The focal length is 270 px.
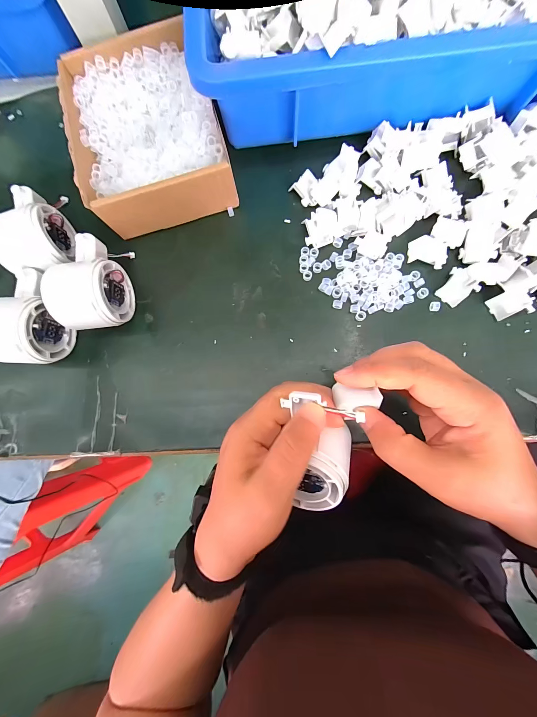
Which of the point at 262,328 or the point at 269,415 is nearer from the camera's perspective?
the point at 269,415

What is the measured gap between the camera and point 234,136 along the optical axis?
0.270 m

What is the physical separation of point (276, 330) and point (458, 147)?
0.246 metres

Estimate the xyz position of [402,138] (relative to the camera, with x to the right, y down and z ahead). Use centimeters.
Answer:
(12.8, -21.1, 26.2)

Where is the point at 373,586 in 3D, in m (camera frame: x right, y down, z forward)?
(0.113, 0.244, 0.292)

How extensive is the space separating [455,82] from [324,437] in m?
0.328

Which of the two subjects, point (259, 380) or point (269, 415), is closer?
point (269, 415)

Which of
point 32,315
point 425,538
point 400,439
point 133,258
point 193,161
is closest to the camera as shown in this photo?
point 400,439

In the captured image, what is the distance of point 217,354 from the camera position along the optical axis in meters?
0.265

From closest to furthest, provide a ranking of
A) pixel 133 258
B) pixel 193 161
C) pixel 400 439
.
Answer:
1. pixel 400 439
2. pixel 193 161
3. pixel 133 258

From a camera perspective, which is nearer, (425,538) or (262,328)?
(262,328)

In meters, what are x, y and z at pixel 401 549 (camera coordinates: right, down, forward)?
(0.156, 0.224, 0.320)

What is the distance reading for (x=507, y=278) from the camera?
9.48 inches

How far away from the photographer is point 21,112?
322mm

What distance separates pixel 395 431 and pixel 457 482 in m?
0.039

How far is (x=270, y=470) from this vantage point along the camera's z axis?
153 millimetres

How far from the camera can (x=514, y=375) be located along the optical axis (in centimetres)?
24.2

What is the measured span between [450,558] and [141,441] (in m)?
0.402

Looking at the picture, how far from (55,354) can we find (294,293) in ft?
0.757

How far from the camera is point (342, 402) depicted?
18.4 centimetres

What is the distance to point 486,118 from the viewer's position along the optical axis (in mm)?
249

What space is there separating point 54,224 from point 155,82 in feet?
0.573

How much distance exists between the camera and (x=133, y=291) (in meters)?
0.273
